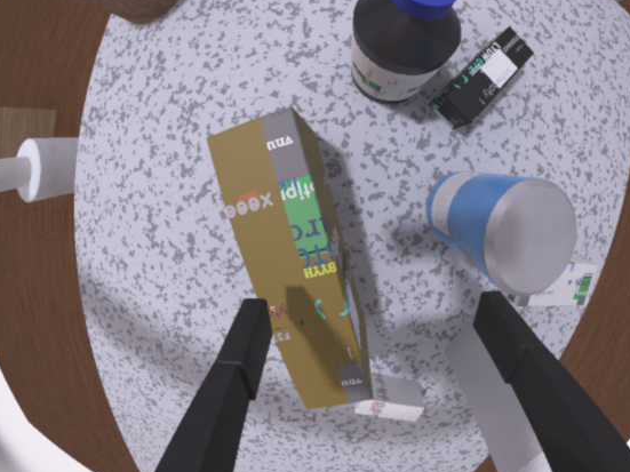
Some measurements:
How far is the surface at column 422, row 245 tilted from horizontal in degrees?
0
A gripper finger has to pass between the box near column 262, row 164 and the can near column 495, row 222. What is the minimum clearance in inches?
3.0
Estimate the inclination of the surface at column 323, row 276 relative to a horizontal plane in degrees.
0
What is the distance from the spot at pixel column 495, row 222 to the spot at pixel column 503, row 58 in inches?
6.0
